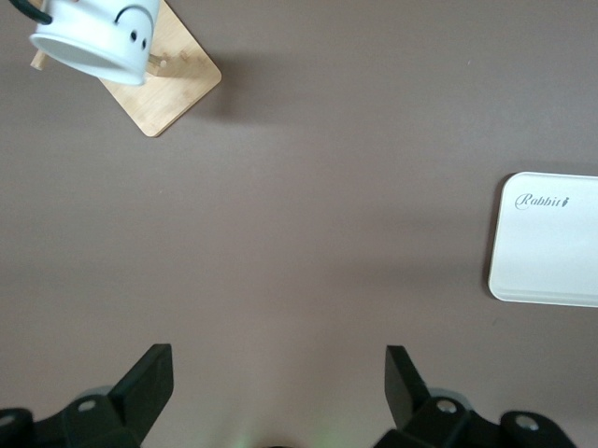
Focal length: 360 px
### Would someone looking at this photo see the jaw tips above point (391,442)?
Yes.

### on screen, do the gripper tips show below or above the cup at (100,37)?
Below.

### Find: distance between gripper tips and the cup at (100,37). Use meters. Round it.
0.31 m.

